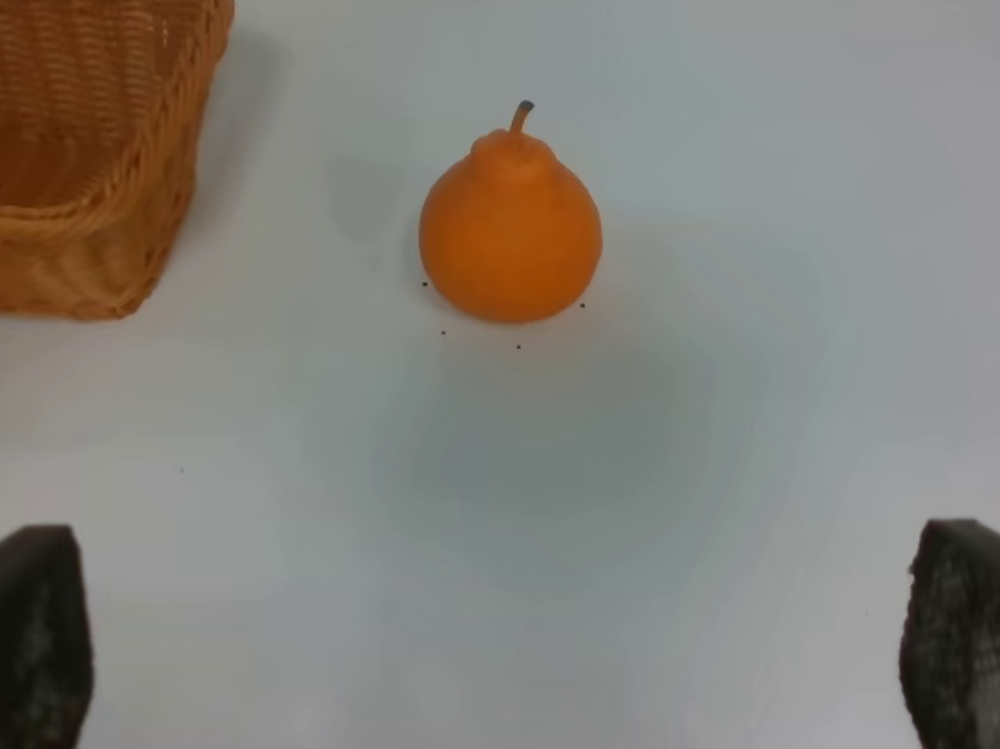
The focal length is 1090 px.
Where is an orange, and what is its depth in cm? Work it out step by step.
Pixel: (512, 233)
Endpoints: (461, 161), (558, 312)
Size in the image = sqrt((558 - 461)^2 + (312 - 161)^2) = 179 px
Real size: about 8.1 cm
Depth = focal length * real size / size in the image = 1090 * 8.1 / 179 = 49.3 cm
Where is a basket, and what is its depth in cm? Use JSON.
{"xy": [40, 142], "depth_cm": 61.0}
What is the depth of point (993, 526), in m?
0.431
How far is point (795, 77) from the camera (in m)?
0.629
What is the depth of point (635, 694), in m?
0.391
